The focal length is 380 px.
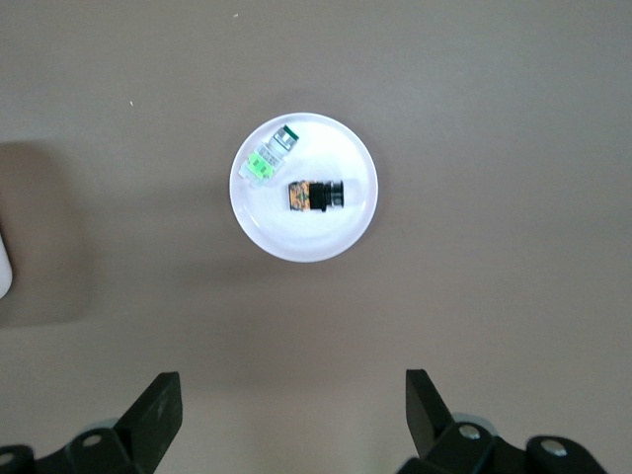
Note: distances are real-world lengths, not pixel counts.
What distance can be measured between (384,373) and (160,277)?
34.7 centimetres

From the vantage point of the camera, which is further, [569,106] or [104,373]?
[104,373]

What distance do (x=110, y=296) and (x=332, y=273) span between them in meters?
0.319

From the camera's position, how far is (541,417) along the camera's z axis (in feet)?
1.842

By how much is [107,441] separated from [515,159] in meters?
0.502

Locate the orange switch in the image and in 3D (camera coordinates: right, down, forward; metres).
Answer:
(316, 196), at (-0.002, -0.052, 0.466)

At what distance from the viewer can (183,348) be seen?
0.556 m

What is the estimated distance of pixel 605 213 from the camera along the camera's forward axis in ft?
1.587

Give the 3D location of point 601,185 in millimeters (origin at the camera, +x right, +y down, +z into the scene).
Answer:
(356, -67, 475)

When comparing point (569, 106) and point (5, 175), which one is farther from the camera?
point (5, 175)

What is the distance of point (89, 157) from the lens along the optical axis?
493 millimetres

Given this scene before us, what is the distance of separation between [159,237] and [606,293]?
1.998ft

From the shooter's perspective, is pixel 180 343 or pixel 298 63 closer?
pixel 298 63

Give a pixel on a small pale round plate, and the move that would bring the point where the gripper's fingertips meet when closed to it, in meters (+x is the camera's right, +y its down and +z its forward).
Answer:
[307, 238], offset (-0.003, -0.060, 0.343)

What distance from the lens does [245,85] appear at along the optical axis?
464mm

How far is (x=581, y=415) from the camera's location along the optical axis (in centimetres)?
55.8

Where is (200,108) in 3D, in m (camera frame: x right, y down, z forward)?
(-0.146, -0.162, 0.473)

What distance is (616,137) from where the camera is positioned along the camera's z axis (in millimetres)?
461

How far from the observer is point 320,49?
45.1 centimetres

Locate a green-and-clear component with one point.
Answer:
[269,159]
